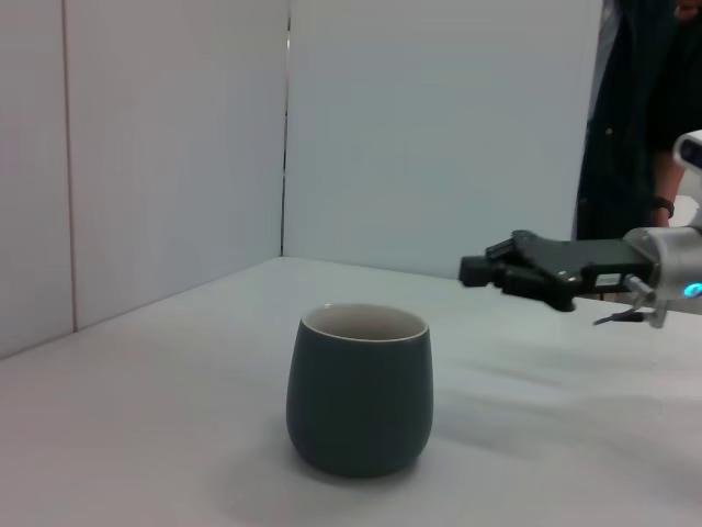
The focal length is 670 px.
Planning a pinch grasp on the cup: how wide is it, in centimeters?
9.1
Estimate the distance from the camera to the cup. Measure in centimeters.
39.0
